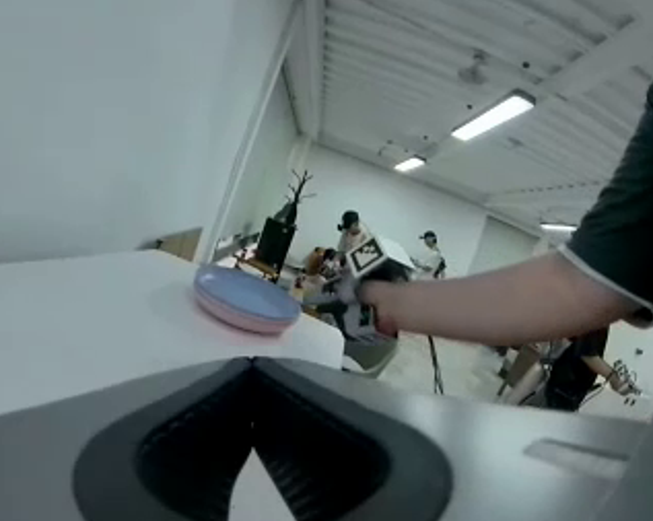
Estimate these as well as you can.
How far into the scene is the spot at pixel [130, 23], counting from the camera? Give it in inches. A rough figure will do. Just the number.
20
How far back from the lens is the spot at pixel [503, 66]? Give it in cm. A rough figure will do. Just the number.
208
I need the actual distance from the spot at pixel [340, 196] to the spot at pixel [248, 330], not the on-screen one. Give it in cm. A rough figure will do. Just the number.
389
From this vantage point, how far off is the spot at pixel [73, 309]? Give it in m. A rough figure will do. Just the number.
0.39
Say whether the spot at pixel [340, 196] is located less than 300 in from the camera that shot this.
Yes
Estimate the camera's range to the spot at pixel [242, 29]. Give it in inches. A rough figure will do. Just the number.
44
